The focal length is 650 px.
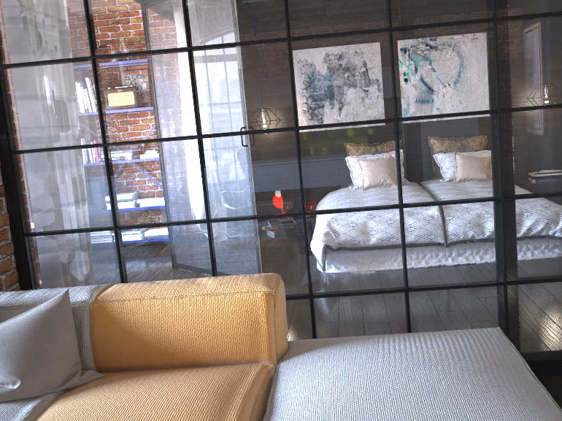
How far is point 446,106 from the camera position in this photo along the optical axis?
2.73m

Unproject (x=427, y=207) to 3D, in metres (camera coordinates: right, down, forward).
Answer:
(0.64, -0.01, 2.80)

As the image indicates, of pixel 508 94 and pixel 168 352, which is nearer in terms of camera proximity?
pixel 168 352

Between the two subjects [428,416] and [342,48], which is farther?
[342,48]

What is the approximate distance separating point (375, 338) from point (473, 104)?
108cm

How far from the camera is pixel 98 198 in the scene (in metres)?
2.93

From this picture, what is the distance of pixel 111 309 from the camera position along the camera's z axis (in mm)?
2414

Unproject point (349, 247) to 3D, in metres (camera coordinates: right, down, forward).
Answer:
(0.30, 0.16, 2.85)

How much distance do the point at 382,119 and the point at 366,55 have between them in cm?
28

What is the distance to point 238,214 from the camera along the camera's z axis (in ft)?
9.44

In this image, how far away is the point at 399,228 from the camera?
2820 mm

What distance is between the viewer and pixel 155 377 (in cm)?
221

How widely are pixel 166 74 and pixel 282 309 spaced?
1147mm

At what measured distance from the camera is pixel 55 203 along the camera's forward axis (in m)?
2.95

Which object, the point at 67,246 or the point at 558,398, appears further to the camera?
the point at 67,246

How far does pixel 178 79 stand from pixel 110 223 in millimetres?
712

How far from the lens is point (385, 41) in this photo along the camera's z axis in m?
2.71

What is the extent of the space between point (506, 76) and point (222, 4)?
123 centimetres

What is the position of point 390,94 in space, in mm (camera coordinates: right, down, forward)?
(464, -493, 2742)

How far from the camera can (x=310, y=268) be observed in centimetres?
288

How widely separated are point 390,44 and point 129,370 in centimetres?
167

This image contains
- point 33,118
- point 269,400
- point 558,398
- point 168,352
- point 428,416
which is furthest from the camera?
point 33,118

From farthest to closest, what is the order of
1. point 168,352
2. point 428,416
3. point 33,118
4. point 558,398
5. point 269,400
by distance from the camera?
point 33,118 → point 558,398 → point 168,352 → point 269,400 → point 428,416
